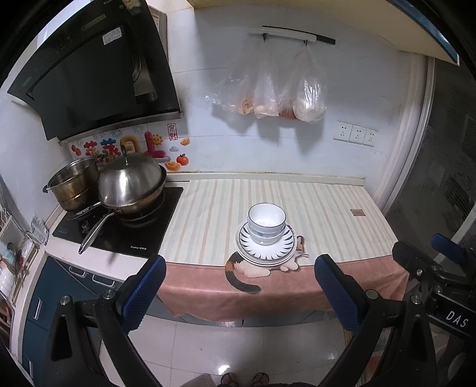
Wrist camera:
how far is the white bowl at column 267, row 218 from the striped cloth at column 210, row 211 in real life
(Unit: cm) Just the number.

25.3

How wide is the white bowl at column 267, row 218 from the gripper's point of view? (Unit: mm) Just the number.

112

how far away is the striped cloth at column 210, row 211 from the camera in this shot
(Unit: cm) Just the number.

71.5

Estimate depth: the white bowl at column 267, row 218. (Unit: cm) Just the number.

55.8

